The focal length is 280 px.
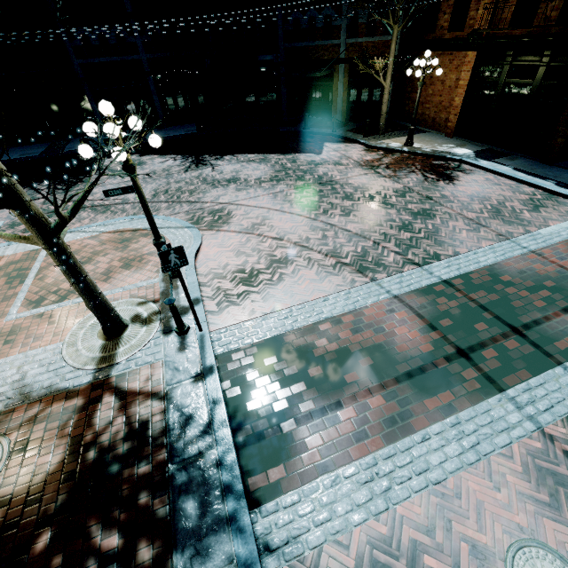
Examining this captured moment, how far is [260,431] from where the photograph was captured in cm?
427

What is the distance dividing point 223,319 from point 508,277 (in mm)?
6580

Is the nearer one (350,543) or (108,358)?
(350,543)

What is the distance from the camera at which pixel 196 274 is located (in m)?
7.29

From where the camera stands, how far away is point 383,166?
1262 cm

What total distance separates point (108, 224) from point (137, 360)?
6614 millimetres

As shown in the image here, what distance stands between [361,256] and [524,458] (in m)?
4.97

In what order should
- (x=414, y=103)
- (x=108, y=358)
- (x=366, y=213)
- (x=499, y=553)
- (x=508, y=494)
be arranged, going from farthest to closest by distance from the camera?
(x=414, y=103) > (x=366, y=213) > (x=108, y=358) > (x=508, y=494) > (x=499, y=553)

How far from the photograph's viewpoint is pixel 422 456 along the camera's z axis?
3.90 metres

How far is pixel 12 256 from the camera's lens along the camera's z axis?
8367 millimetres

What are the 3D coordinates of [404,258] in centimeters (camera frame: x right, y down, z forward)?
(310, -65, 732)

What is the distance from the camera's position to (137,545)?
3.29 metres

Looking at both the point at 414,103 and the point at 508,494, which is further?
the point at 414,103

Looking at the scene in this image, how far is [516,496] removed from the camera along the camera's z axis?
352 centimetres

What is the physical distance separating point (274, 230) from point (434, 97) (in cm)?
1344

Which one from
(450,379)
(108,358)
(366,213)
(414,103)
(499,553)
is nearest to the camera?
(499,553)

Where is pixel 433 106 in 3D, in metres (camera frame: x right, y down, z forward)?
(8.14, -9.64, 15.46)

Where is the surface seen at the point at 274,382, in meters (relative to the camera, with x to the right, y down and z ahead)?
(-0.16, 1.69, 4.89)

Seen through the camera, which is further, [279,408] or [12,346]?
[12,346]

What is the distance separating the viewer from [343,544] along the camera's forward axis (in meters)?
3.28

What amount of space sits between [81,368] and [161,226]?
5483 millimetres

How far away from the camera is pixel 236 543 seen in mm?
3219

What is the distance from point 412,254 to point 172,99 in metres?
21.4
